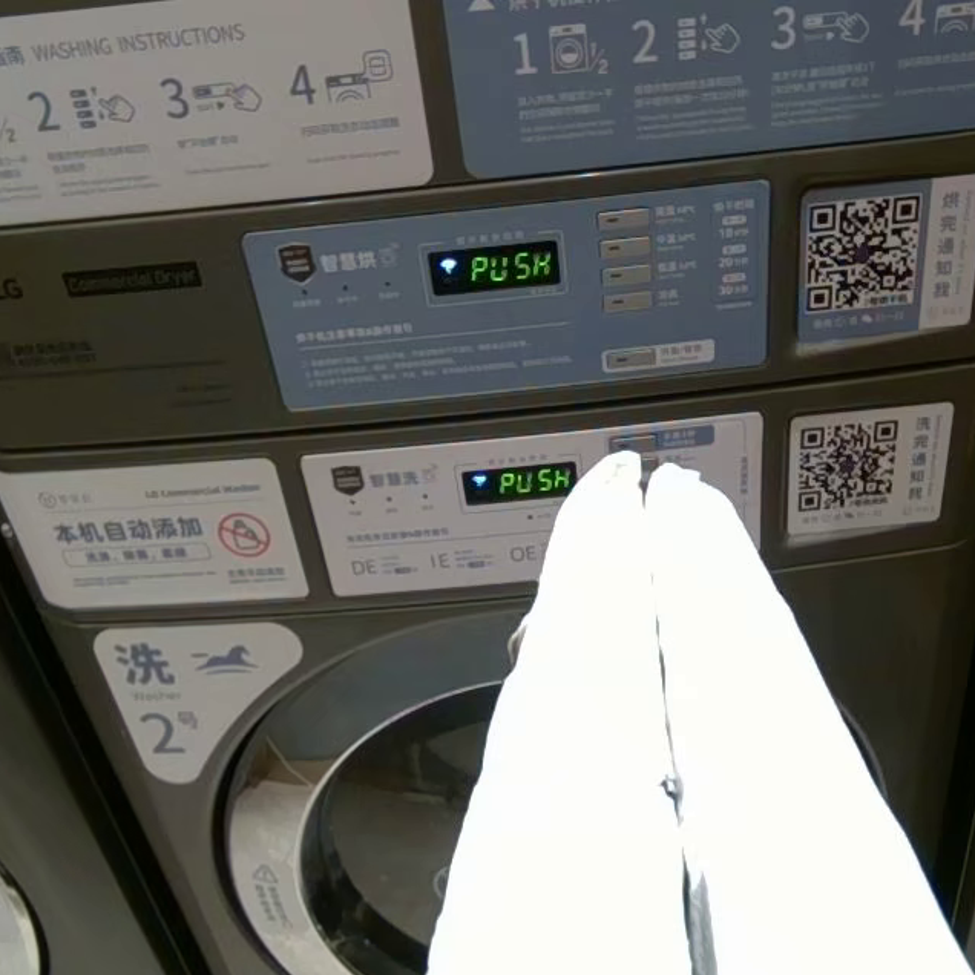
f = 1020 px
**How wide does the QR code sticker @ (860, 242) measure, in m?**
roughly 0.063 m

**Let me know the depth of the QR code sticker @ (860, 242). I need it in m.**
It's roughly 0.559 m from the lens.

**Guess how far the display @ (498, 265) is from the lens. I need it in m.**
Close to 0.553 m.

